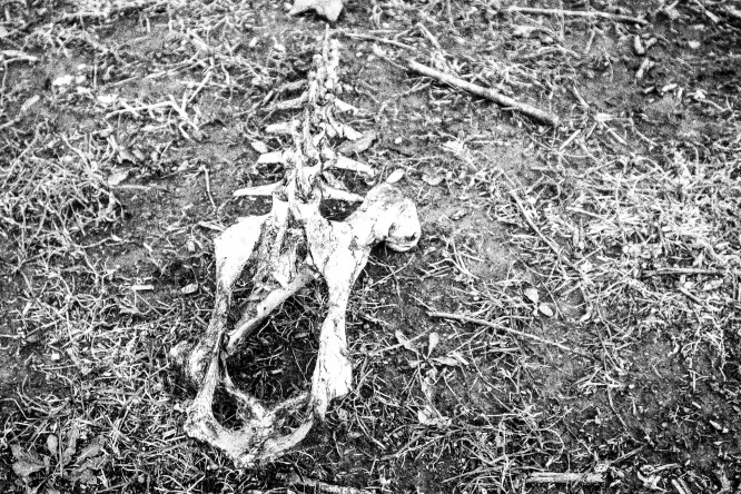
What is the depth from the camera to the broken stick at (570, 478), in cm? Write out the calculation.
Edges: (527, 477), (605, 478)
True size parallel to the image plane ≈ 32.6 cm
Size in pixels = √((605 - 527)² + (478 - 477)²) = 78 px
Focal length ≈ 570 px
Distance from the camera = focal length × true size / size in pixels = 570 × 32.6 / 78 = 238.2 cm
